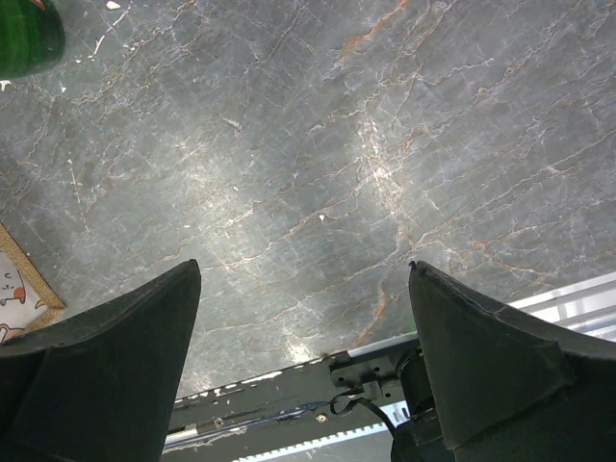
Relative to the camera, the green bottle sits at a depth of 24.6 cm.
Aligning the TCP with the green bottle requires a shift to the left.
